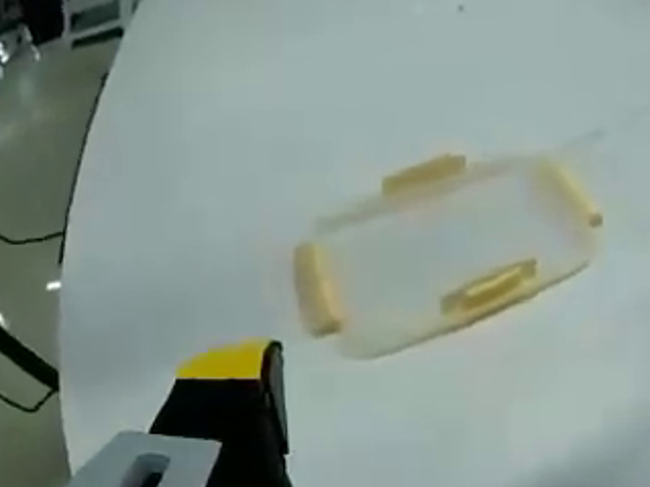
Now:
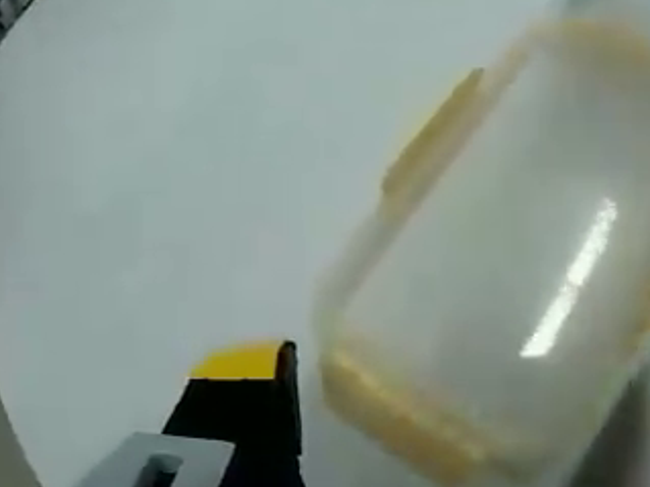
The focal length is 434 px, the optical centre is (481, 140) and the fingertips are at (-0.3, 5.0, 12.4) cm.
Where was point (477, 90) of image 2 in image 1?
[462, 170]
